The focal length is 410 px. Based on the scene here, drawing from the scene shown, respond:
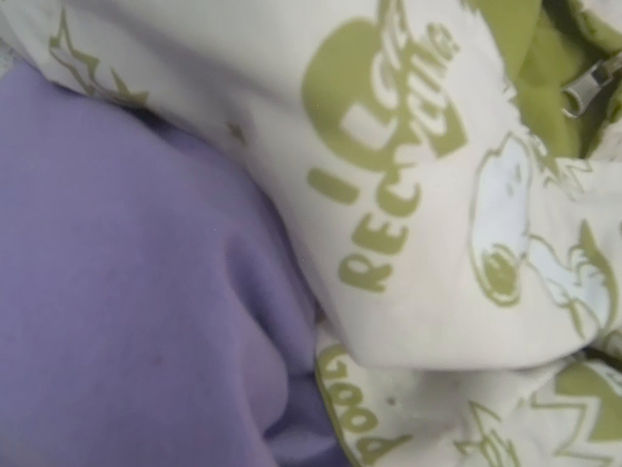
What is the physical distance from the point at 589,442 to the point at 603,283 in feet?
0.111

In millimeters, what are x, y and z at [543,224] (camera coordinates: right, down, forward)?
(53, -2, 106)

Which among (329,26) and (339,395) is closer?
(329,26)

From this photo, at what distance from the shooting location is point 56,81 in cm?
9.8

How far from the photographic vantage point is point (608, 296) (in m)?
0.102

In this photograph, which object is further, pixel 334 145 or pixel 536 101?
pixel 536 101

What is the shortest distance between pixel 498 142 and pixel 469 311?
0.032 metres

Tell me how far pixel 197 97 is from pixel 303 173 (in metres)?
0.025

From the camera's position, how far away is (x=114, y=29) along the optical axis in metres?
0.074

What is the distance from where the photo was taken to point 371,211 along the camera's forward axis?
0.065 metres

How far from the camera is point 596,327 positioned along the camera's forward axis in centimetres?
9.7

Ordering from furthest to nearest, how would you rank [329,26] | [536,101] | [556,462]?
[536,101] → [556,462] → [329,26]

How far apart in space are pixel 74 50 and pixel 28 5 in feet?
0.067

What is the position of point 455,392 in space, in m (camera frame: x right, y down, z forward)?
(0.030, 0.032, 0.093)

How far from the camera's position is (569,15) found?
155 mm

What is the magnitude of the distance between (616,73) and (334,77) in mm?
141

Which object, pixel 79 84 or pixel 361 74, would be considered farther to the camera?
pixel 79 84

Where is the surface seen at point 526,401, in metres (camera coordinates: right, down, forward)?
(0.043, 0.032, 0.091)

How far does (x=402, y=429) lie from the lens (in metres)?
0.090

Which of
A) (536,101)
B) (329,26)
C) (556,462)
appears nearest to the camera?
(329,26)

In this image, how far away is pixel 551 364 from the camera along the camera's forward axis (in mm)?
96

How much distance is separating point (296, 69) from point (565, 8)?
0.138 metres

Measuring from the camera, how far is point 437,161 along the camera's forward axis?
0.069m
